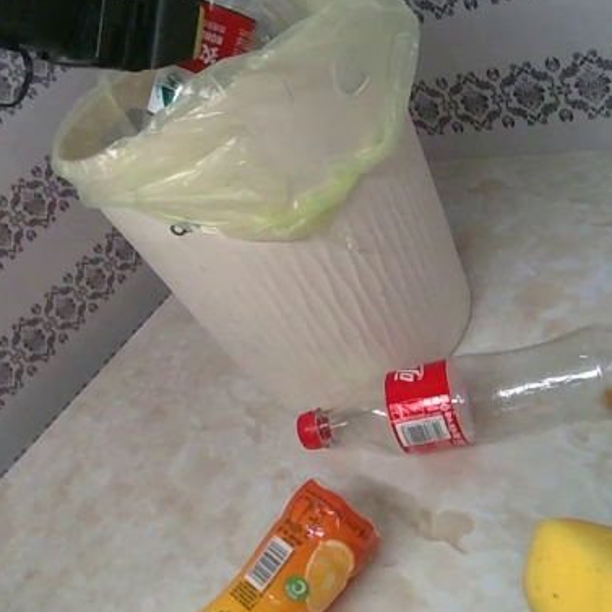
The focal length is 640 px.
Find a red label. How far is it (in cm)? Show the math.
Position in the image: (422, 416)
Edge pixels: (413, 368), (433, 449)
Apparent span = √((433 - 413)² + (449 - 368)²) = 83 px
Real span ≈ 5.8 cm
Depth = focal length × real span / apparent span = 640 × 5.8 / 83 = 44.7 cm
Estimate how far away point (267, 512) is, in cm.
51.8
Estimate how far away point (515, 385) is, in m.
0.43
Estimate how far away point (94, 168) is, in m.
0.41
